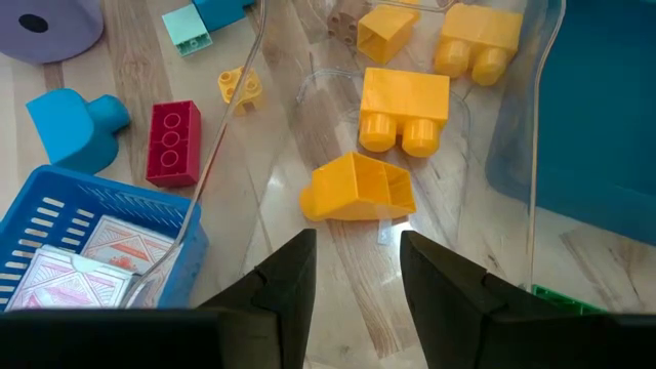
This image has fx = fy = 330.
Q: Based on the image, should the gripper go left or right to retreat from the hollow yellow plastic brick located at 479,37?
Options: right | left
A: left
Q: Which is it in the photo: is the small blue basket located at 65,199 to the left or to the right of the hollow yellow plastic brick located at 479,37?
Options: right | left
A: left
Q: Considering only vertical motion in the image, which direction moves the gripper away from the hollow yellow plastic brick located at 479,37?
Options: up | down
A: down
